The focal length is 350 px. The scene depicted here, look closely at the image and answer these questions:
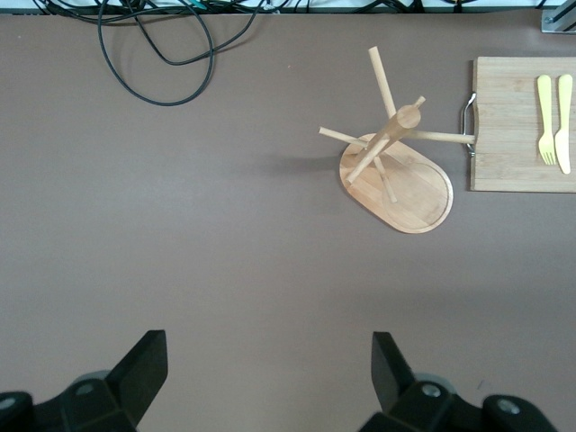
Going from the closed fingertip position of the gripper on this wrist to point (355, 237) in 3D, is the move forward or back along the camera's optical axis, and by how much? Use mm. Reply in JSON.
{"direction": "forward", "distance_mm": 481}

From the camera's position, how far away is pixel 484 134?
2.033 feet

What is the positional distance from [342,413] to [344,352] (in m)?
0.116

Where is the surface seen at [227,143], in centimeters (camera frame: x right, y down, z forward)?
(-11.9, -14.2, 65.2)

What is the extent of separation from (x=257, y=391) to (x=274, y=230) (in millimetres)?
303

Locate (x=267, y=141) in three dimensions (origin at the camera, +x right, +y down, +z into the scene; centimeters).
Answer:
(-4.3, -14.5, 65.0)

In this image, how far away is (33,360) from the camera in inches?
26.12

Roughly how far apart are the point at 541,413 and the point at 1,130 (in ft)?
2.858

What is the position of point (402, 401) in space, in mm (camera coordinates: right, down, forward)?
(33, 54, 102)

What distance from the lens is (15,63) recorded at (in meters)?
0.661

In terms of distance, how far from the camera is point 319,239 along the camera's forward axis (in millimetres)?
648

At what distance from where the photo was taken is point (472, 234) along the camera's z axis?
639 mm

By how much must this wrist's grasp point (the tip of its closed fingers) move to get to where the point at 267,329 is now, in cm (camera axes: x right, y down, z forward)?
(-3.3, 14.4, 48.7)

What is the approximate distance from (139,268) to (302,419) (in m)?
0.420

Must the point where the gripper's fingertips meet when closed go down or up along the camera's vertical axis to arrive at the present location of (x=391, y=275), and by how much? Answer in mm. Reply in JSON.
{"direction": "down", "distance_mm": 41}

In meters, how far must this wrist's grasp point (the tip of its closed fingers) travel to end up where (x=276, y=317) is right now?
0.501

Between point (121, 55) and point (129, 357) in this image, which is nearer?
point (129, 357)

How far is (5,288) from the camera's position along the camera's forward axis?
2.178 ft

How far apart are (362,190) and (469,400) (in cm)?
43.8

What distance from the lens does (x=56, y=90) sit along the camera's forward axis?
0.659 m

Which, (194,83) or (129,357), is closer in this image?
(129,357)

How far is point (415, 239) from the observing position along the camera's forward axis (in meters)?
0.642

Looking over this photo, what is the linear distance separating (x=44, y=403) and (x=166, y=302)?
58.3cm

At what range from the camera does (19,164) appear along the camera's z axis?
26.06 inches
